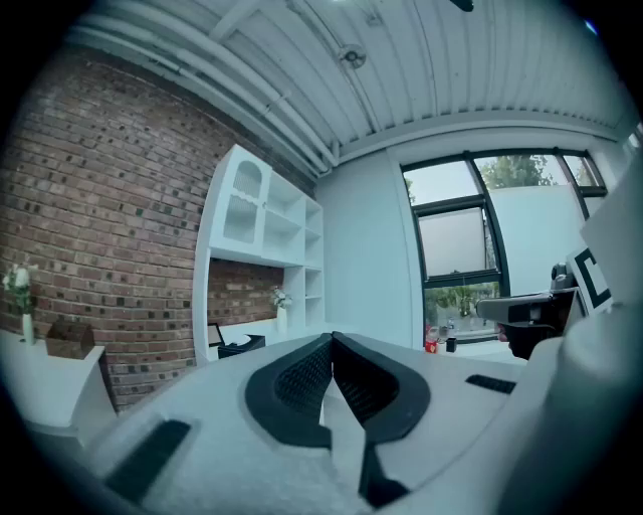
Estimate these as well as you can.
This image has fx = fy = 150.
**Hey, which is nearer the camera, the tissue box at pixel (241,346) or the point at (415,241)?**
Pretty sure it's the tissue box at pixel (241,346).

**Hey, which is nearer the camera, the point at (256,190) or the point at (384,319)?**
Pretty sure it's the point at (256,190).

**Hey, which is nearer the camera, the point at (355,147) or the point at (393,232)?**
Pretty sure it's the point at (393,232).

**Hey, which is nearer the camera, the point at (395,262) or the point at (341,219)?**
Pretty sure it's the point at (395,262).

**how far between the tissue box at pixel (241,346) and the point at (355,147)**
Best guess: 2.20 m.

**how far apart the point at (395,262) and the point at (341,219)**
roughly 0.76 m

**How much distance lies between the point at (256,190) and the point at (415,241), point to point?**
1.36 m or so.

